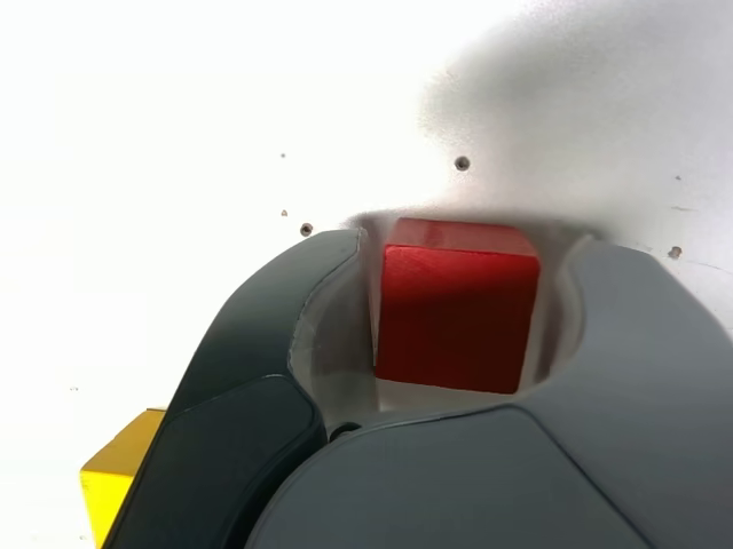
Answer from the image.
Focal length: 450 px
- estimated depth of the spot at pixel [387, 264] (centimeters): 11.5
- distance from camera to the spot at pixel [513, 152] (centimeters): 14.0
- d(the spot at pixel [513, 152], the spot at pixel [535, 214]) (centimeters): 2.1
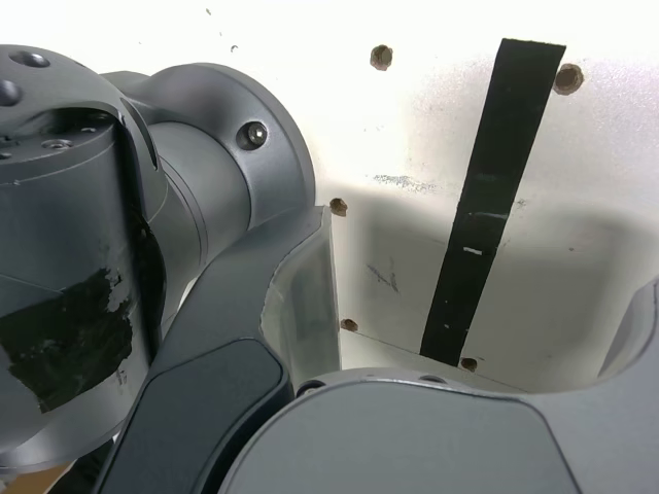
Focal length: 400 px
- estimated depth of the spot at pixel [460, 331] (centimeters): 19.5
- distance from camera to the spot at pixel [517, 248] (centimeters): 16.5
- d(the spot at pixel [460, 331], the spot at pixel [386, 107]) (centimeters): 11.1
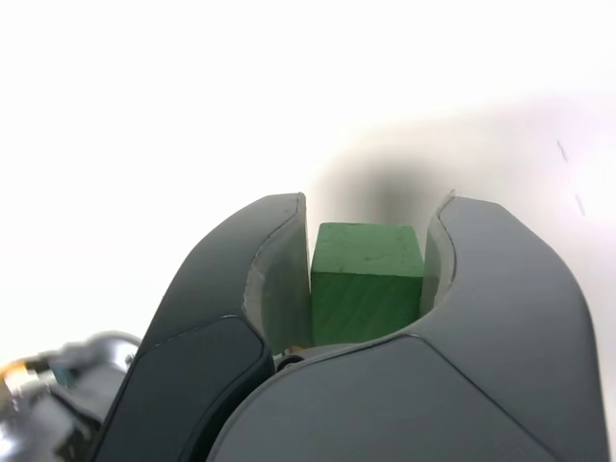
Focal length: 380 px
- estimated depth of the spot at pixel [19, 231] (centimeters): 35.8
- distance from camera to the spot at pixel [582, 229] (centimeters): 29.5
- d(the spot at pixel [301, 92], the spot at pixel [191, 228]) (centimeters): 15.2
